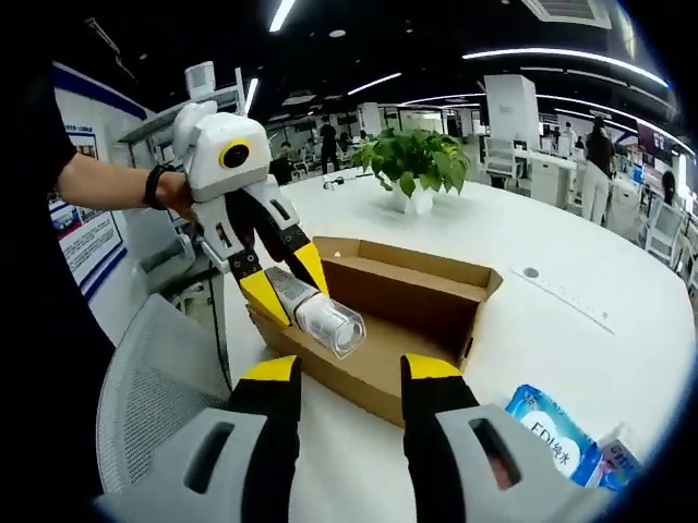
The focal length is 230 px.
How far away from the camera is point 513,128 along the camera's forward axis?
11.122ft

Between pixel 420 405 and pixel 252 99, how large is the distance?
5.783 metres

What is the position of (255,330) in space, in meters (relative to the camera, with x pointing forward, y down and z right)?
(0.389, 0.136, -0.176)

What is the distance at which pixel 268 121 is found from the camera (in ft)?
16.079

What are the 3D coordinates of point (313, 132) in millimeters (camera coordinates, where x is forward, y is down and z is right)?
(5446, -3354, -978)

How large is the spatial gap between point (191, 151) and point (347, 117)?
6.467m

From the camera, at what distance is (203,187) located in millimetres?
149

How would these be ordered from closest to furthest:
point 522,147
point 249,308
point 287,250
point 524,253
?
1. point 287,250
2. point 249,308
3. point 524,253
4. point 522,147

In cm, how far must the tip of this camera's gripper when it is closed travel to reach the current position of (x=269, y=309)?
7.6

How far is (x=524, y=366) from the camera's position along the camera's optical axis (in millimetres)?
231

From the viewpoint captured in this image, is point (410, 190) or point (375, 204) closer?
point (410, 190)

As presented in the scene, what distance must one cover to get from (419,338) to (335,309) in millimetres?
233

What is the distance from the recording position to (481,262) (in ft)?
1.525

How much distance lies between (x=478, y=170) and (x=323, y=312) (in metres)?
4.835

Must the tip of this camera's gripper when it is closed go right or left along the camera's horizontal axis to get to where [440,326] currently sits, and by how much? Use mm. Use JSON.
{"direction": "right", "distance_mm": 119}

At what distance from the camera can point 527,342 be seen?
0.262 m

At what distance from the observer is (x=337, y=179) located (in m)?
1.351

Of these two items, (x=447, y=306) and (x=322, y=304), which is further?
(x=447, y=306)

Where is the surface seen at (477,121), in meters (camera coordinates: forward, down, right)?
(4.181, -3.269, 3.041)

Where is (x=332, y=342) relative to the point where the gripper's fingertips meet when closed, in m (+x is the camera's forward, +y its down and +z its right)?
(0.002, -0.005, -0.022)

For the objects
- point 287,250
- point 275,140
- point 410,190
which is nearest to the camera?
point 287,250

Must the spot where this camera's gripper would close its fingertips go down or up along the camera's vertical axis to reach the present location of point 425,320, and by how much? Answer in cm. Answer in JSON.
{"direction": "down", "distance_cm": 3.9}

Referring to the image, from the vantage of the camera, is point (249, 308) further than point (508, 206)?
No

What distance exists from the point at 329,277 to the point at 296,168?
5539 mm

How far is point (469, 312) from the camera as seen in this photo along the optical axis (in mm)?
263

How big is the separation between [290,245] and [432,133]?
2.184 feet

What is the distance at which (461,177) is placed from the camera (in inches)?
24.51
